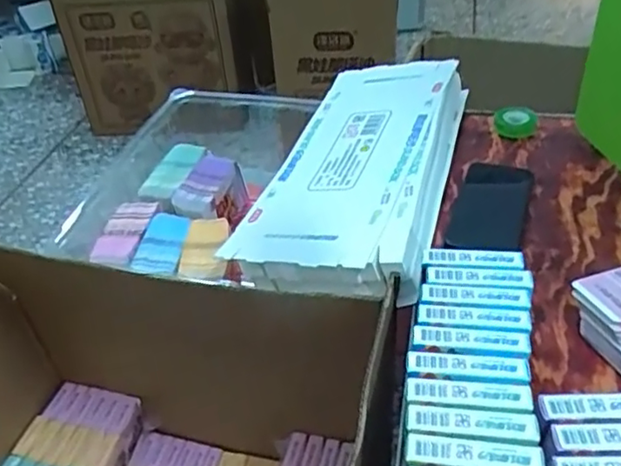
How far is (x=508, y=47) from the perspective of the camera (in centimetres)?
122.9

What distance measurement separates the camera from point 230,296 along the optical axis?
652 millimetres

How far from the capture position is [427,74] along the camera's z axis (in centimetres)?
86.2

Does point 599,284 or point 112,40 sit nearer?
point 599,284

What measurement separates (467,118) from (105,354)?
0.60 metres

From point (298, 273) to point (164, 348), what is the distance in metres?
0.24

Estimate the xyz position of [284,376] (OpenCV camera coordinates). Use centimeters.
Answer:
(-3.3, 18.5, 79.9)

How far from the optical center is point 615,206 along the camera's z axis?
2.347ft

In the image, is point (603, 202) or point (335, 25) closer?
point (603, 202)

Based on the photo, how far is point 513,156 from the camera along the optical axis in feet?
2.65

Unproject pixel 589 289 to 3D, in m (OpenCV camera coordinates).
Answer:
(0.259, 0.053, 0.577)

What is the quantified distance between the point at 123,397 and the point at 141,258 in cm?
28.5

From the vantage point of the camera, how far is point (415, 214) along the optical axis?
0.67 m

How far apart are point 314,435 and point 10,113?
1.97 m

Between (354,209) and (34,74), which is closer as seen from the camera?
(354,209)

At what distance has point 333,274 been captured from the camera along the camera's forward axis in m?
0.63

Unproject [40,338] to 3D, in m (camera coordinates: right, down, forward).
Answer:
(-0.393, 0.154, 0.904)

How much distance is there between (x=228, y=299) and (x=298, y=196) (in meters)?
0.16

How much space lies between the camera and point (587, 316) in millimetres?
569

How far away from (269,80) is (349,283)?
1.62 m

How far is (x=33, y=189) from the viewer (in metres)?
1.91

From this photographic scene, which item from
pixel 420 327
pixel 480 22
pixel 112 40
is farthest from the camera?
pixel 480 22

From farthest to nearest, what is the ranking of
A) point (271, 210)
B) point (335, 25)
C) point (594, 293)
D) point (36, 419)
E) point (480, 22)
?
point (480, 22) → point (335, 25) → point (36, 419) → point (271, 210) → point (594, 293)
